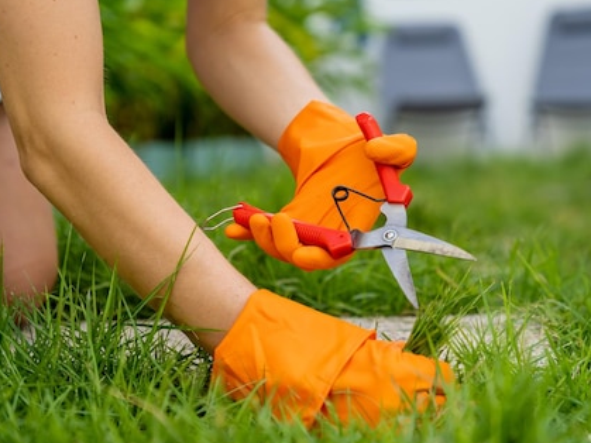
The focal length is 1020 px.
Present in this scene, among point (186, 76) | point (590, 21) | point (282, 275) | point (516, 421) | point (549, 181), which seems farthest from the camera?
point (590, 21)

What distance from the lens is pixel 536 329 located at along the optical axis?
1405 mm

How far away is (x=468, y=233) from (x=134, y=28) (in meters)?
1.80

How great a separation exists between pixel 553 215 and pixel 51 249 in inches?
78.8

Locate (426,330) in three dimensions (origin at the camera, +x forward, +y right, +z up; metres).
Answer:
(1.15, 0.15, -0.12)

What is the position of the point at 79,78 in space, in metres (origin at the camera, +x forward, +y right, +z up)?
(1.06, -0.22, 0.15)

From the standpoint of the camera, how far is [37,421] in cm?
96

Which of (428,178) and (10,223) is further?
(428,178)

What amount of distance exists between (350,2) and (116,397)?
3.53 meters

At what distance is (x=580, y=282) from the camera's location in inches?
62.4

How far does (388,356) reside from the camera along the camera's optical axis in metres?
1.04

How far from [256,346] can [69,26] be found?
0.38 m

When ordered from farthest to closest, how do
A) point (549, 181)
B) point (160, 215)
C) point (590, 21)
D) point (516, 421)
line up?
1. point (590, 21)
2. point (549, 181)
3. point (160, 215)
4. point (516, 421)

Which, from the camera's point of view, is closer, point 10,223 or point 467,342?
point 467,342

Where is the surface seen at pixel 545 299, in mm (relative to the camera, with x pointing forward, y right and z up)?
(1424, 350, -110)

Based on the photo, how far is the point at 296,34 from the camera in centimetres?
402

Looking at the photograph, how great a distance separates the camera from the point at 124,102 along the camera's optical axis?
3862mm

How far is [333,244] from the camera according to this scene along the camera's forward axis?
107 centimetres

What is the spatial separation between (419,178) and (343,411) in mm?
3413

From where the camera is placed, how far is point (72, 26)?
1.05 meters

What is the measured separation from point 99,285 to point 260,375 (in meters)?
0.46

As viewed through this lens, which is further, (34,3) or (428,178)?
(428,178)

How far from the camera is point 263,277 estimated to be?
159 centimetres
